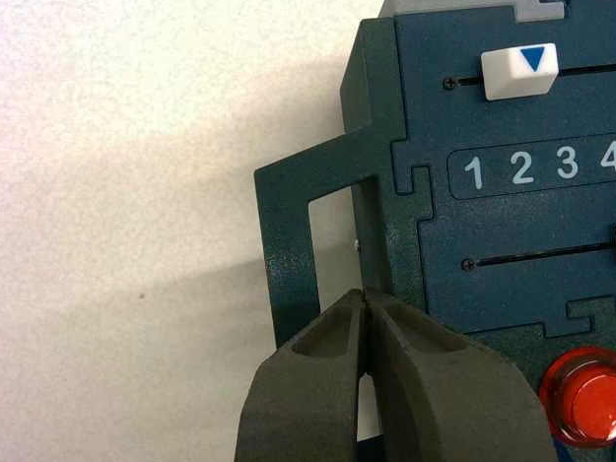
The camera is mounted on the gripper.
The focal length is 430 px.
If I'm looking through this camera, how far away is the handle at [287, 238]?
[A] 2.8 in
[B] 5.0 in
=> [B]
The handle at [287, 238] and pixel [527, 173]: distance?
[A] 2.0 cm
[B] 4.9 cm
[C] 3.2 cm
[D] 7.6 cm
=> [D]
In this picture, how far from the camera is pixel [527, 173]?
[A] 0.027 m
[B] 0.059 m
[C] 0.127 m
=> [C]
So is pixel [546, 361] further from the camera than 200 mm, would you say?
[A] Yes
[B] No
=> [B]
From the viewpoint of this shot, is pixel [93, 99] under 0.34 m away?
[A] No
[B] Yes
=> [B]
